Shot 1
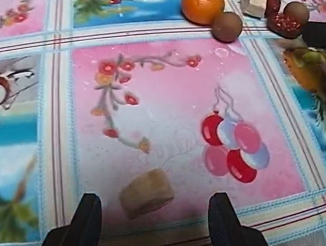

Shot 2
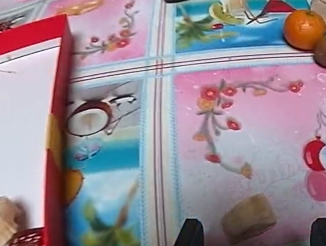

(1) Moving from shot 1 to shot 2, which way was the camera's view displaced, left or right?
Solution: left
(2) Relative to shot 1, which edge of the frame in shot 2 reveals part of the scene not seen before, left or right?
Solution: left
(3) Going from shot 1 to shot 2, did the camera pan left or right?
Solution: left
